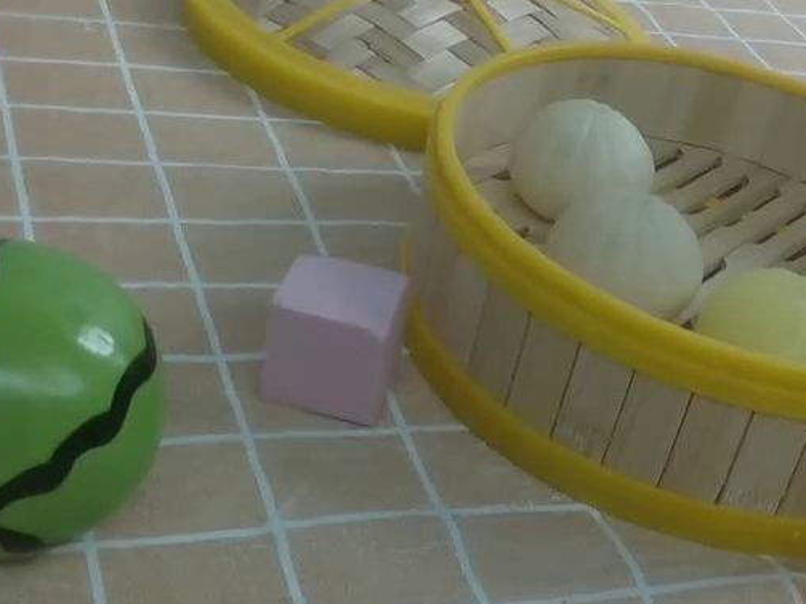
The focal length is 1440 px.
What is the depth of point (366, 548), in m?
0.396
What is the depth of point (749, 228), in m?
0.553
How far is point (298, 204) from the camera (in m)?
0.534
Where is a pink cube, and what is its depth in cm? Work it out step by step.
Pixel: (337, 305)
Opposite edges: (314, 413), (352, 262)
Size in pixels = sqrt((352 - 314)^2 + (413 - 262)^2) = 156 px
Real size: about 4.7 cm
Distance from the camera = focal length * real size / size in pixels = 1440 * 4.7 / 156 = 43.4 cm
